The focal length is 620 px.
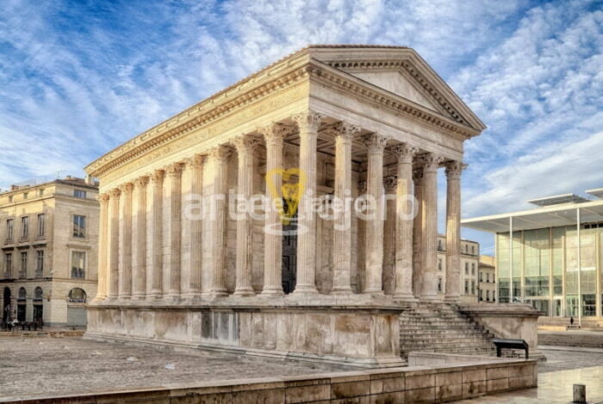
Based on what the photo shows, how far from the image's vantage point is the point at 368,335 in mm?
18906

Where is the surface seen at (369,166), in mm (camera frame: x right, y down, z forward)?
(2834, -1480, 25781)

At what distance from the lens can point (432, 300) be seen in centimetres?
2766

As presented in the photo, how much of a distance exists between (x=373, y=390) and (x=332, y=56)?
50.3 feet

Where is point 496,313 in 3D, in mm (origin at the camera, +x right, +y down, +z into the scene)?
(8206, 4710, 25875)

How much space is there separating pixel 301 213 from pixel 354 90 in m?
5.58

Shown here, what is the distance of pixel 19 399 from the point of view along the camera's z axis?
7852 millimetres

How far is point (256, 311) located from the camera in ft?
76.3

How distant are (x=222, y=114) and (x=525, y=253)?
55376 millimetres

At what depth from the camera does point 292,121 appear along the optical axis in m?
24.3

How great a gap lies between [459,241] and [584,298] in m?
43.0

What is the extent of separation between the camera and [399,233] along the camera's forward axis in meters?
27.1

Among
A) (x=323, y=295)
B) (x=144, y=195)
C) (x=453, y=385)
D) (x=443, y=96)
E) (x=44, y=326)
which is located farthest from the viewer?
(x=44, y=326)

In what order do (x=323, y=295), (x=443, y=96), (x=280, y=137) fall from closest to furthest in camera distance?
(x=323, y=295)
(x=280, y=137)
(x=443, y=96)

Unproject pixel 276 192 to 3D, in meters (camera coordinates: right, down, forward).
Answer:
(-1.00, -0.37, 24.22)

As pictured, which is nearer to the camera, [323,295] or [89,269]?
[323,295]

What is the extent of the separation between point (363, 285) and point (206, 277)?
828 centimetres

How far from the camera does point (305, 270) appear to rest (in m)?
22.6

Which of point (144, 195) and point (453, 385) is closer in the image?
point (453, 385)

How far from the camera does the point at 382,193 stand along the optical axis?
25609mm

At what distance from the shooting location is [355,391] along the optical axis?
37.6 feet

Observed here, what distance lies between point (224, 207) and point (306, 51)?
8.70 m

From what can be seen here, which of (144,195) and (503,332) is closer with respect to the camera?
(503,332)
